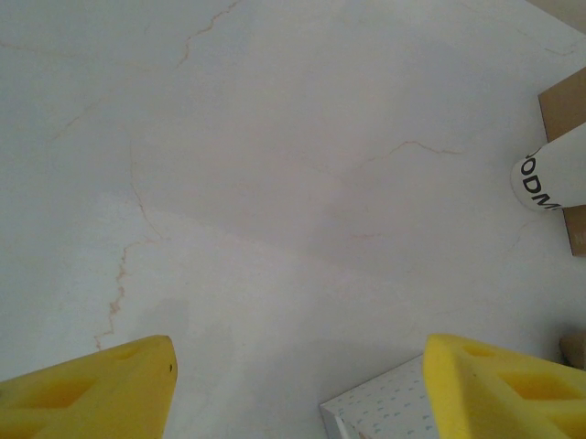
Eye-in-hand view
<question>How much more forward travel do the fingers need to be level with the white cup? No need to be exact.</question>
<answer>Approx. 27 cm</answer>
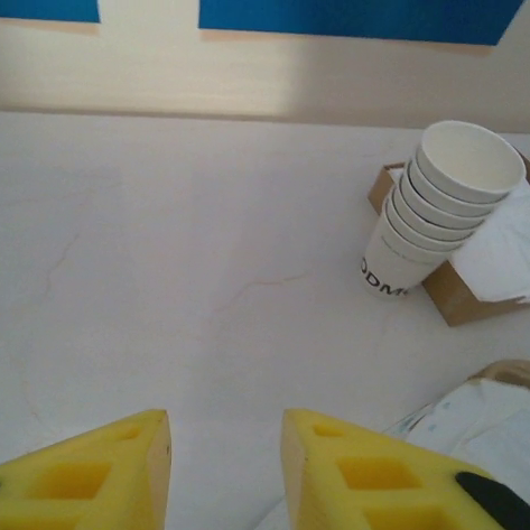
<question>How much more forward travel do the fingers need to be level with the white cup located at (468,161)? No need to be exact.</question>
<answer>Approx. 30 cm</answer>
